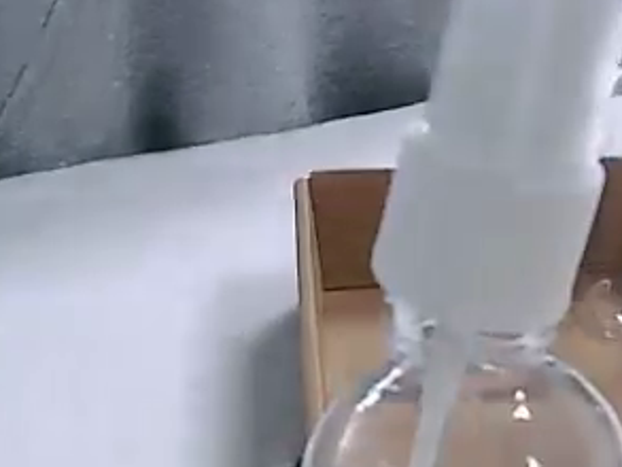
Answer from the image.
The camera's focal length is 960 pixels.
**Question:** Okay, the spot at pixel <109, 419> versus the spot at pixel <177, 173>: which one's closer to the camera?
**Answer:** spot at pixel <109, 419>

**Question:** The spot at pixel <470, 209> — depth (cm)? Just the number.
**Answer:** 9.5

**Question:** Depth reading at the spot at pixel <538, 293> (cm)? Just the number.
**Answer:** 9.8

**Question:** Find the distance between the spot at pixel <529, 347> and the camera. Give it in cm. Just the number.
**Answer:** 10.4

